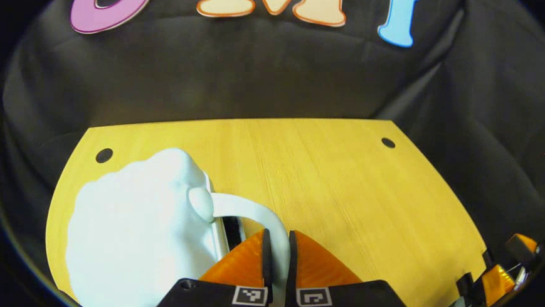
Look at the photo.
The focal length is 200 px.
Seen from the camera, the point at x=384, y=42 lies at a depth of 42.0 cm.
In this image, the depth of the point at x=356, y=89 is roughly 54.3 cm.
The depth of the point at x=271, y=69 is 44.4 cm.
The z-distance from the camera to the point at x=384, y=98 is 58.8 cm.
From where the picture was taken, the point at x=311, y=164 is about 46.0 cm away.
The distance from the camera to the point at x=385, y=145 comes out to 55.7 cm.
Measured from the camera, the point at x=365, y=150 is 52.2 cm away.
Between the point at x=365, y=150 and the point at x=356, y=89, the distance is 21.5 cm.
